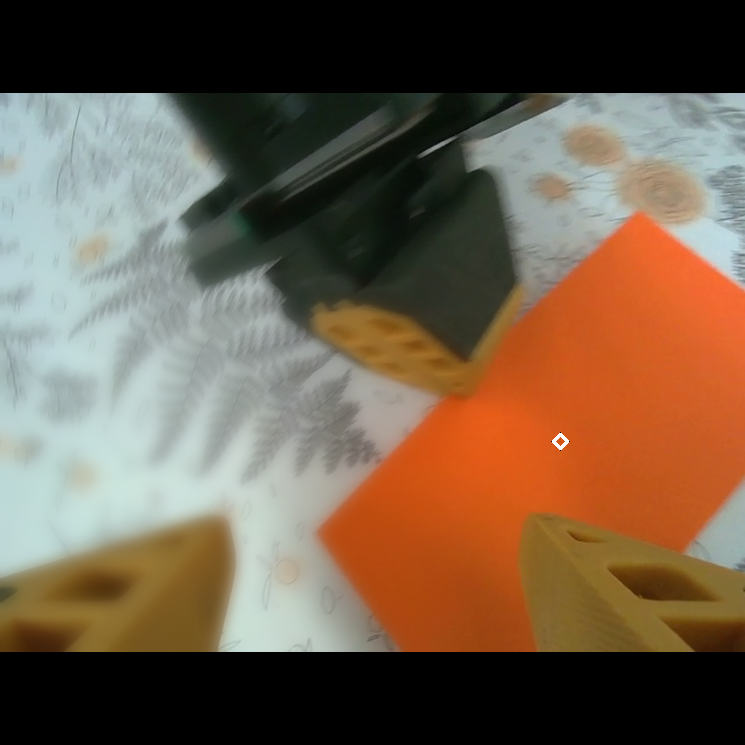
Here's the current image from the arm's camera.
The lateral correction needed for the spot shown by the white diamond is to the right.
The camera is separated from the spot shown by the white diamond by 168 millimeters.
